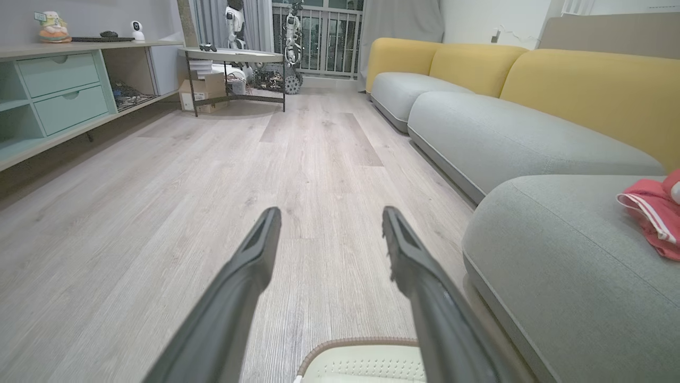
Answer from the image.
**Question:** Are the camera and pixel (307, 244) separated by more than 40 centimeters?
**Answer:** Yes

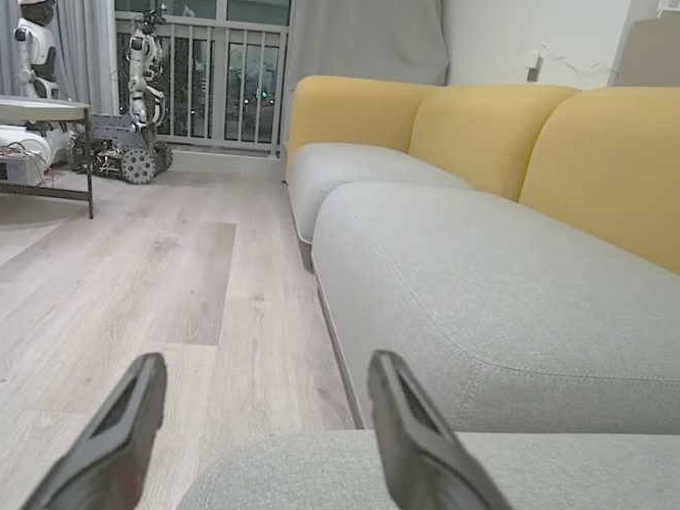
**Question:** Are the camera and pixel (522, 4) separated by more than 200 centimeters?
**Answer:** Yes

